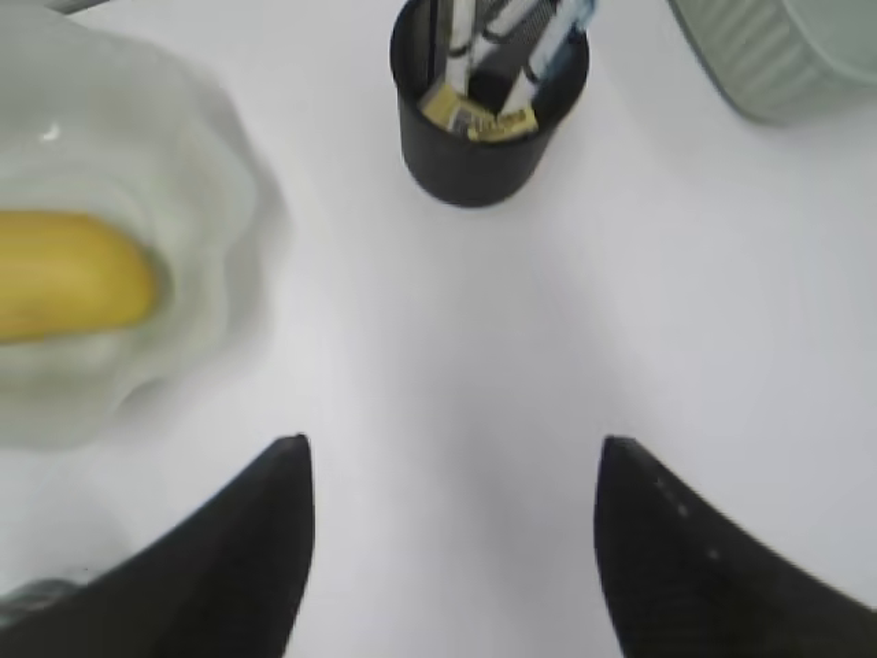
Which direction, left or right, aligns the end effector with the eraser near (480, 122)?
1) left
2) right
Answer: 2
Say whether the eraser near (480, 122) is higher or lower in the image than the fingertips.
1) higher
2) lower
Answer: 1
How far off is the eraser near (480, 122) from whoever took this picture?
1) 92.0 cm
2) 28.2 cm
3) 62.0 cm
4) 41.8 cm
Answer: 2
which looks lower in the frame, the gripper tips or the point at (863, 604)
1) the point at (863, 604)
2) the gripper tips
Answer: 1
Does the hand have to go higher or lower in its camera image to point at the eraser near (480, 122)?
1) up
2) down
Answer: 1
